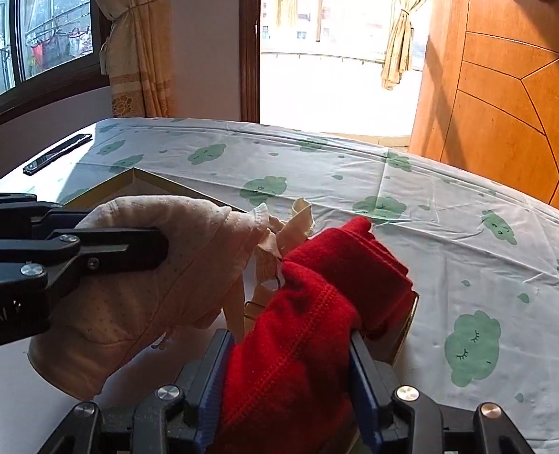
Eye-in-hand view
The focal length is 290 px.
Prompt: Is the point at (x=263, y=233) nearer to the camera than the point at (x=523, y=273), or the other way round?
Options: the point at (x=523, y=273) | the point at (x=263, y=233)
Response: the point at (x=263, y=233)

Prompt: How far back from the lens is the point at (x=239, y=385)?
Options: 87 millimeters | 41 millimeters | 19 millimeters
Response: 87 millimeters

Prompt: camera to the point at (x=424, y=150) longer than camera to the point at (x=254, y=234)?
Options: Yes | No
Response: Yes

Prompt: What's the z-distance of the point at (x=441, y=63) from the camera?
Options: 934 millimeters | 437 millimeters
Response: 934 millimeters

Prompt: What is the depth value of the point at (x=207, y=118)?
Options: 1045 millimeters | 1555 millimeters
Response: 1045 millimeters

